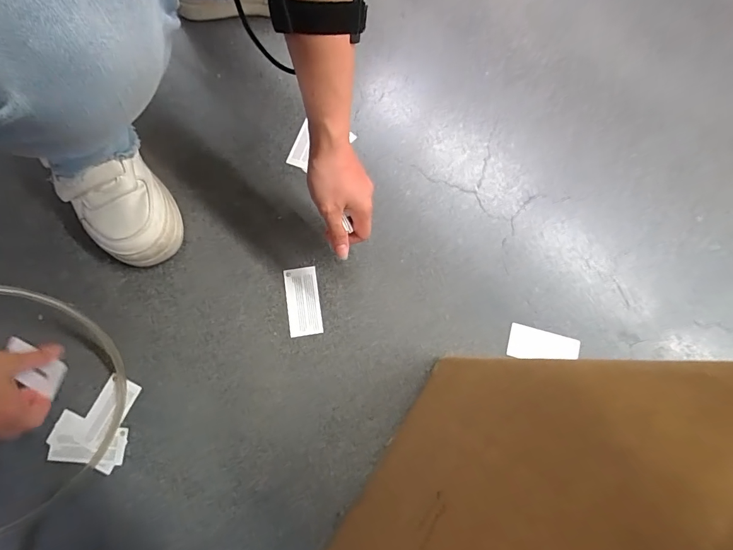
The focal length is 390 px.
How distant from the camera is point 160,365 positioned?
1.520 ft

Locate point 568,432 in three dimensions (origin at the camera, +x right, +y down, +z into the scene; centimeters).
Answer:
(6.9, 5.4, 13.2)

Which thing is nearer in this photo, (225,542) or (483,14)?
(225,542)

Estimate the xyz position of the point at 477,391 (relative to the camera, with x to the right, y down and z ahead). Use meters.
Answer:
(0.072, 0.075, 0.249)

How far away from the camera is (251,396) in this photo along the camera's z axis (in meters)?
0.456

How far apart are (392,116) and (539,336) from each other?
0.354 m

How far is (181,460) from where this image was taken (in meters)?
0.441

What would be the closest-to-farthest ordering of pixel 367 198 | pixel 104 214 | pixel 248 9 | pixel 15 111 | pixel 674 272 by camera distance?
pixel 15 111 → pixel 367 198 → pixel 104 214 → pixel 674 272 → pixel 248 9

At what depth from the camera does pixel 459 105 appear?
1.772ft

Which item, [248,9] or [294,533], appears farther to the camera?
[248,9]

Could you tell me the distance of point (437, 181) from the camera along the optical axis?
0.516 meters

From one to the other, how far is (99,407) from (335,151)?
0.403m

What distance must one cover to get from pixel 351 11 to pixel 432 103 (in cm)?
27.0

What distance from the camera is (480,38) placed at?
0.564 metres

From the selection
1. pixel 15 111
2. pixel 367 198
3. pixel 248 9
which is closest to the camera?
pixel 15 111

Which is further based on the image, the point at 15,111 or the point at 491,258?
the point at 491,258

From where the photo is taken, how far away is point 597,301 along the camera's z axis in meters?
0.486

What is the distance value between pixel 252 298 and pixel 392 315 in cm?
17.5

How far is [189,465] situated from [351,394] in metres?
0.200

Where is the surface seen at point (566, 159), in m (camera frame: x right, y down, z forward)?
(0.270, -0.156, 0.523)

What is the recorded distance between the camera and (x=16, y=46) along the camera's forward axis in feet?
0.531

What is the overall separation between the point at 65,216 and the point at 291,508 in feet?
1.511

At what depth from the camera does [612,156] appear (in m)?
0.507
